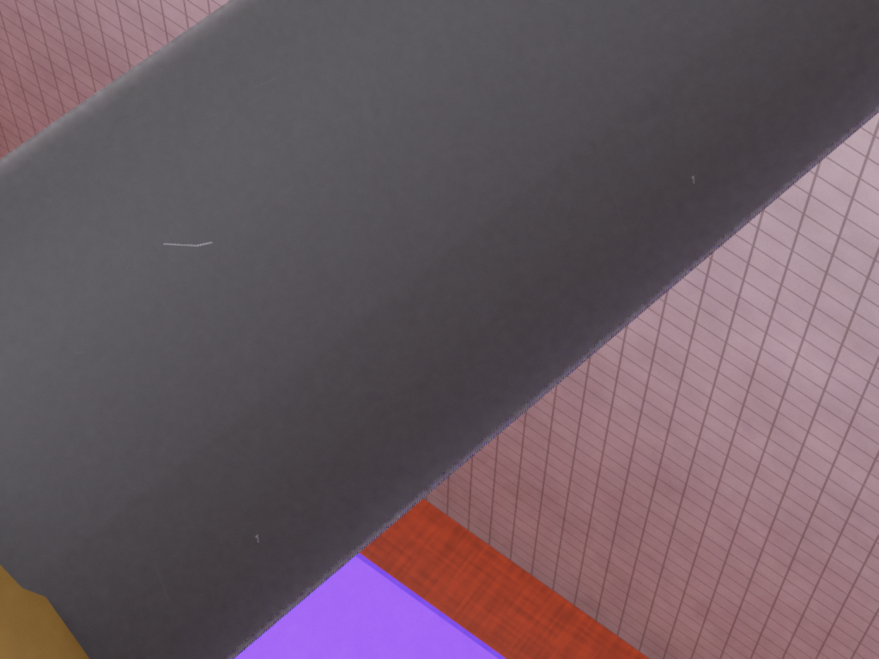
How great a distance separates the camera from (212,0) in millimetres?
1323

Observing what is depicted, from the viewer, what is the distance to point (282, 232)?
36.0 cm

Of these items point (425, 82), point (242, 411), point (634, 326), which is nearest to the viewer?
point (242, 411)

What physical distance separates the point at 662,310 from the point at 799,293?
124mm

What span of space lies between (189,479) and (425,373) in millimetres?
42

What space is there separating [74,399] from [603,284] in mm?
93

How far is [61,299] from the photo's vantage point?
34.9 centimetres

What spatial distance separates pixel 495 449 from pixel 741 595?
18.6 centimetres

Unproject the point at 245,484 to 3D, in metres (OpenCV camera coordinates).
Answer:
(-0.027, 0.022, 0.355)

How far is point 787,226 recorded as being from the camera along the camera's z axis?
1109 millimetres

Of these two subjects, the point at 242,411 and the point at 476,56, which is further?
the point at 476,56

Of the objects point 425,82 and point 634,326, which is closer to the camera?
point 425,82

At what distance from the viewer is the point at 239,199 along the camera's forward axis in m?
0.361

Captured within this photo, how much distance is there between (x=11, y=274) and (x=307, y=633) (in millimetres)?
442

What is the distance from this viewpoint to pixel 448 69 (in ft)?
1.240

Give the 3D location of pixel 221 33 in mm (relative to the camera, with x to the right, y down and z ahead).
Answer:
(-34, -46, 386)

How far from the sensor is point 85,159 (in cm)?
36.8

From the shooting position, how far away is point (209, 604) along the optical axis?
35.7 centimetres

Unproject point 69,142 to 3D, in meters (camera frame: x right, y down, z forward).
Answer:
(-0.055, -0.028, 0.372)

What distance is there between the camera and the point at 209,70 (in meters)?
0.379

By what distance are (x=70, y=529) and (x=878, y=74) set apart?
169 mm

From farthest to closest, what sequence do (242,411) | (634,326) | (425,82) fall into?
(634,326) → (425,82) → (242,411)
